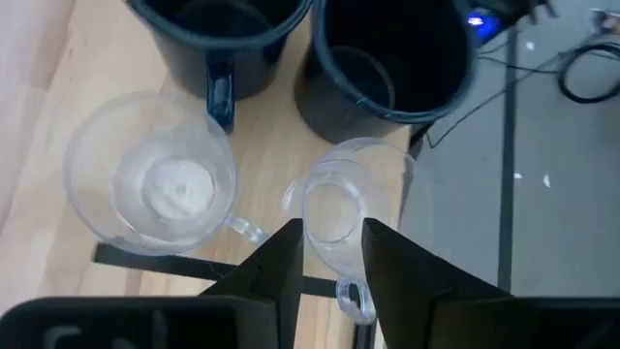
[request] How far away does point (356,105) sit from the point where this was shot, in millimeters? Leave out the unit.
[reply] 162
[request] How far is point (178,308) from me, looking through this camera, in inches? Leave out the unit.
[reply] 1.4
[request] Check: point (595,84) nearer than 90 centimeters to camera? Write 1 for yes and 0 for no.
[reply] 0
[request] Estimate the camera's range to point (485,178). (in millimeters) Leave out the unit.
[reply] 1436
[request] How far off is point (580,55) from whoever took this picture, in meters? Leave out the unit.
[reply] 1.617
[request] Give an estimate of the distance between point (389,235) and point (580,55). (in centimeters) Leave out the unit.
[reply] 215.6
